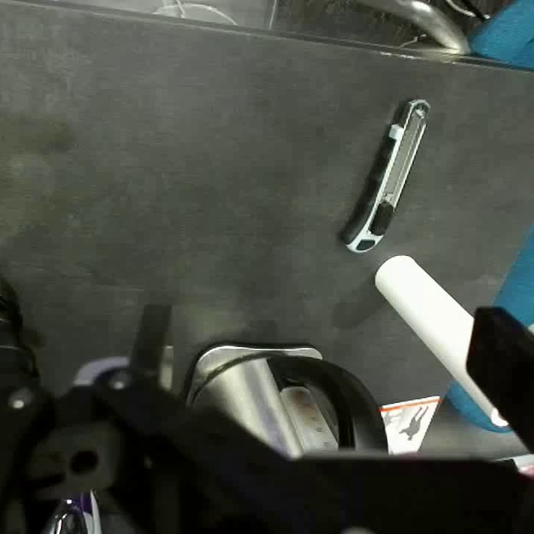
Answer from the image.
Prompt: Before I pick it up, is the black-and-silver box cutter @ column 389, row 182 wider than 1 inch? Return JSON.
Response: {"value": true}

Prompt: Please report the distance between the lens and the white roll @ column 433, row 318. [inches] Return JSON.
Response: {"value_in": 22.0}

Prompt: wondering how long the black-and-silver box cutter @ column 389, row 182 is
[inches] Return JSON.
Response: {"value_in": 6.4}

Prompt: Guess how far the steel kettle @ column 248, row 400 is from the lens. [inches] Return JSON.
Response: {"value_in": 23.0}

Prompt: So how far away from us is the black-and-silver box cutter @ column 389, row 182 in this picture in inches? Return JSON.
Response: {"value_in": 21.4}

Prompt: Roughly how far is the white roll @ column 433, row 318 from the steel kettle @ column 248, row 400 in the actual scene in inches? Return JSON.
Response: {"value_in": 8.3}

